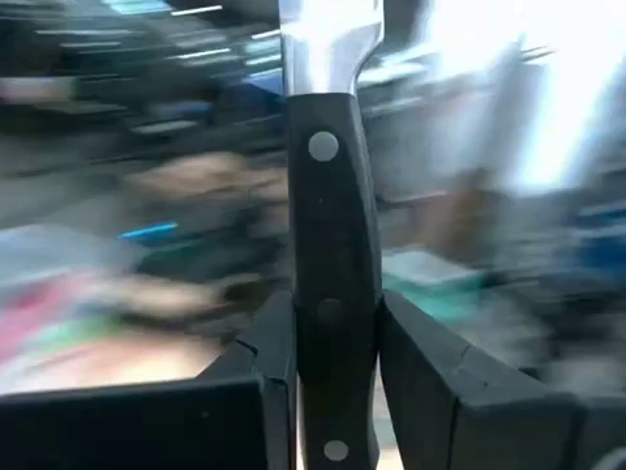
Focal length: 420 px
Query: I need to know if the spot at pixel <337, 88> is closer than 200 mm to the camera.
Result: yes
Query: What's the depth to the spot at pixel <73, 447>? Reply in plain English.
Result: Approximately 36 mm.
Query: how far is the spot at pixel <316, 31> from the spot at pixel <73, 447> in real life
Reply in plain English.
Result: It's about 89 mm.
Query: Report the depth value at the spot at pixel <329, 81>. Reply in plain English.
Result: Roughly 93 mm from the viewpoint.
